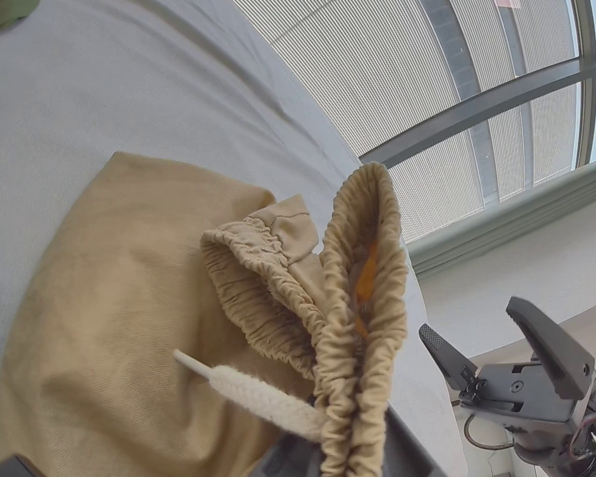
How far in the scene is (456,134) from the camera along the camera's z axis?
1057mm

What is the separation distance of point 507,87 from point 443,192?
0.755m

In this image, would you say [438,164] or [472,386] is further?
[438,164]

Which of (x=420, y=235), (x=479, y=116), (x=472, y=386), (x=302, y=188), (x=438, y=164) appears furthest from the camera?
(x=420, y=235)

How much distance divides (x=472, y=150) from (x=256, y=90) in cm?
133.2

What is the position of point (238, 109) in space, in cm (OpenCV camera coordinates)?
(-9.9, -20.8, 36.9)

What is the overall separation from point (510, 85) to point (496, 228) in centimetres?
98.8

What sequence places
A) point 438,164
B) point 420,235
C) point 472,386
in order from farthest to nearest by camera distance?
1. point 420,235
2. point 438,164
3. point 472,386

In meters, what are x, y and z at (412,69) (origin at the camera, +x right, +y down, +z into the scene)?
(0.516, -0.854, 0.967)

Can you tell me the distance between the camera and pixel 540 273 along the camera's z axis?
1.168 meters

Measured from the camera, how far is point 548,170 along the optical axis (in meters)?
1.168

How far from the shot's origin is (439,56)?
0.899 metres

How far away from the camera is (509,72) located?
2.839 ft

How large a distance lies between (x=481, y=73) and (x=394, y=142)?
635mm

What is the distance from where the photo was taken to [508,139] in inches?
42.07

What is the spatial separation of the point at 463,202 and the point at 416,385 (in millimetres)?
1458

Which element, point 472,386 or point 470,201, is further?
point 470,201

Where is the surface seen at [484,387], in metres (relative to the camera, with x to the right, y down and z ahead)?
(0.153, 0.123, 0.137)

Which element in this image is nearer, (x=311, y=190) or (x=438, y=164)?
(x=311, y=190)

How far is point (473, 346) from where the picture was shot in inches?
50.78

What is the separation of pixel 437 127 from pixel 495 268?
3.856 feet

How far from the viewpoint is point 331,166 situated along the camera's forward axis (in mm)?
652

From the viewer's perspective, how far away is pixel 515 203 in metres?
1.220
